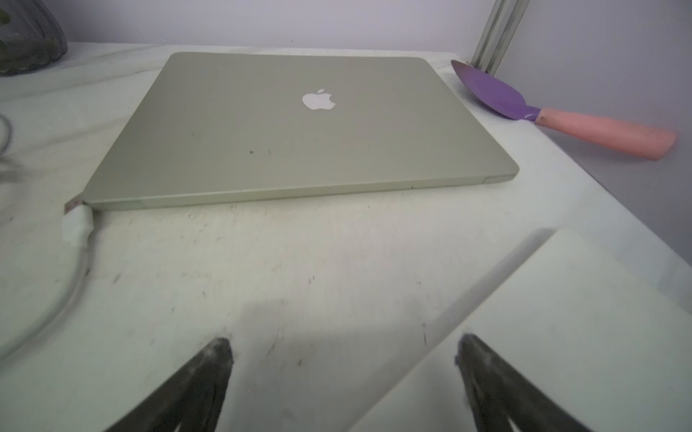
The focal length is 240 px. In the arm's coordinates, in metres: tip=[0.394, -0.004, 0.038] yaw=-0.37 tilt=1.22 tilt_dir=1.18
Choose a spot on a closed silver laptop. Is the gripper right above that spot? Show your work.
Closed silver laptop: at (299, 142)
Going straight down, the gripper lands at: (339, 366)
Offset right in the image ≈ -0.035 m
Offset up in the image ≈ 0.144 m
Image right, in the arm's axes = (cos(yaw), sin(yaw)) = (cos(-0.37), sin(-0.37)) = (0.932, -0.362)
Image up, in the arm's axes = (-sin(yaw), cos(yaw)) = (0.362, 0.932)
Move = offset right × image right + offset up × image up = -0.035 × (0.932, -0.362) + 0.144 × (0.362, 0.932) = (0.020, 0.147) m
Goal = tip + move = (0.394, -0.004) + (0.020, 0.147) = (0.414, 0.143) m
Length of the move = √(0.020² + 0.147²) = 0.148 m
Lined up (within 0.02 m)? 0.148 ≥ 0.02, so no
